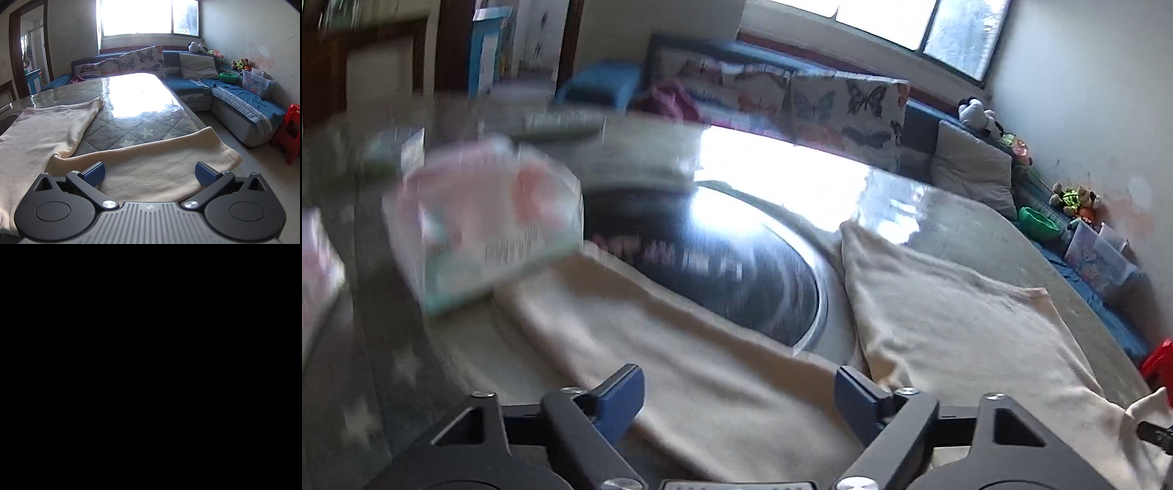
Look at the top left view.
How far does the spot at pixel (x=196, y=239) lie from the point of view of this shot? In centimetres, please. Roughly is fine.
The distance between the lens and the spot at pixel (x=196, y=239) is 4 centimetres.
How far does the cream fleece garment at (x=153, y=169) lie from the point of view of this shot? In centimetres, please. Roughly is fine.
The distance between the lens and the cream fleece garment at (x=153, y=169) is 16 centimetres.
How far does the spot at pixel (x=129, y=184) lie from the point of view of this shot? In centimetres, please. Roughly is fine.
The distance between the lens and the spot at pixel (x=129, y=184) is 14 centimetres.
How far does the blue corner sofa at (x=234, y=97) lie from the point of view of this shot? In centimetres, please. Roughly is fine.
The distance between the lens and the blue corner sofa at (x=234, y=97) is 121 centimetres.
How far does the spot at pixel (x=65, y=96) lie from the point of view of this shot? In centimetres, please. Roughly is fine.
The distance between the lens and the spot at pixel (x=65, y=96) is 41 centimetres.
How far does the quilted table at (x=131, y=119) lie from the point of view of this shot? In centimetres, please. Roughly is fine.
The distance between the lens and the quilted table at (x=131, y=119) is 26 centimetres.
